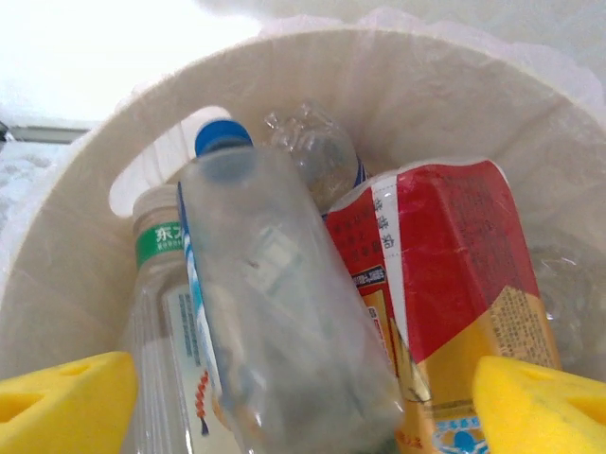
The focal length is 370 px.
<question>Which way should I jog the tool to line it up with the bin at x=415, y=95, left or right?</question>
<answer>Right</answer>
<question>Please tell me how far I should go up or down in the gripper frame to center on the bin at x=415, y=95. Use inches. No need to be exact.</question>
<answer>2 in up</answer>
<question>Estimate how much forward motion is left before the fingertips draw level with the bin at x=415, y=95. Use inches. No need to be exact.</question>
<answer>Around 6 in</answer>
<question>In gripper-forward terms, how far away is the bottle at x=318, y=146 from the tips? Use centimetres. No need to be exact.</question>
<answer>Around 15 cm</answer>
